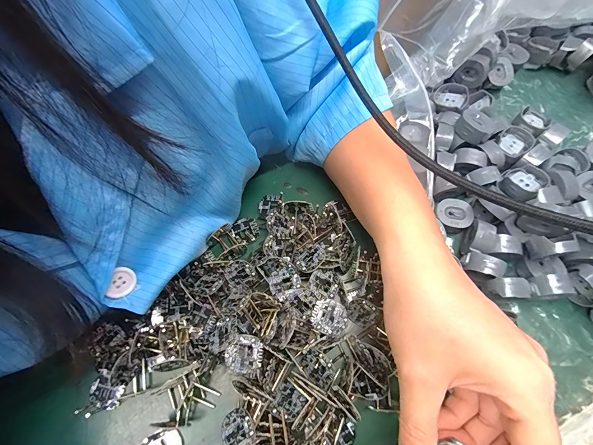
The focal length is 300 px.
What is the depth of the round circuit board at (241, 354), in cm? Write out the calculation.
Opposite edges: (243, 334), (243, 374)
Real size ≈ 2.6 cm
Size in pixels = 374 − 334 = 40 px
Depth = focal length × real size / size in pixels = 300 × 2.6 / 40 = 19.5 cm
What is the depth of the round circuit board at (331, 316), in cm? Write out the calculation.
Opposite edges: (329, 298), (329, 336)
Real size ≈ 2.6 cm
Size in pixels = 336 − 298 = 38 px
Depth = focal length × real size / size in pixels = 300 × 2.6 / 38 = 20.5 cm
